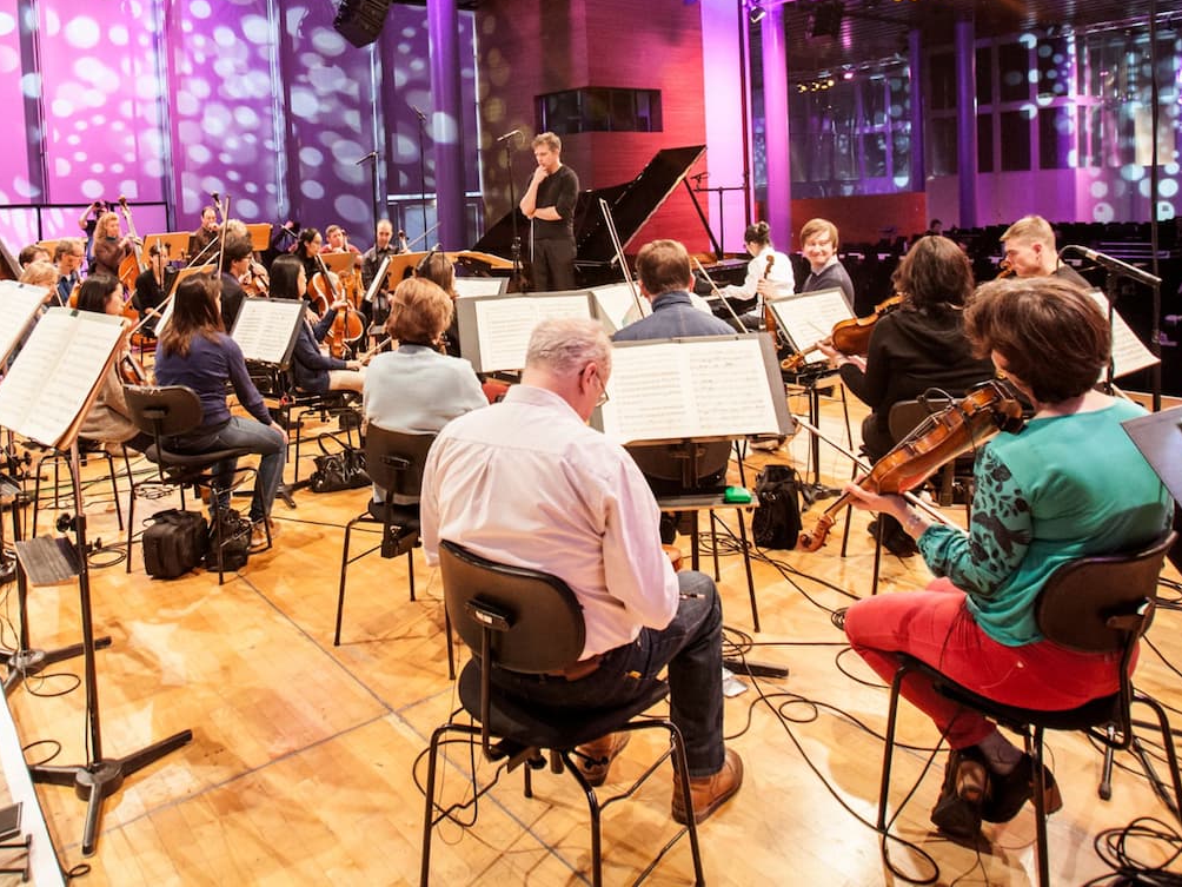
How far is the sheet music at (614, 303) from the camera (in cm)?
565.2
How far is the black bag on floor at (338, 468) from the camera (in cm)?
619.1
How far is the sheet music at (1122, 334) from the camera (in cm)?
412.1
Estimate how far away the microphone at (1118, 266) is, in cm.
347.7
